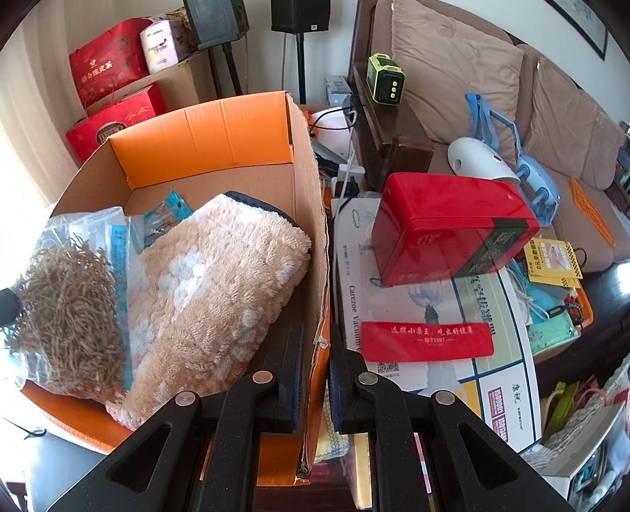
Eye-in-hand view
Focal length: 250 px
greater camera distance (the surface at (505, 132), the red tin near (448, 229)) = surface at (505, 132)
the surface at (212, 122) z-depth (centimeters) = 23
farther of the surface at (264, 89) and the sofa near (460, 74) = surface at (264, 89)
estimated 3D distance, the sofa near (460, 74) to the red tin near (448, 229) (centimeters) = 72
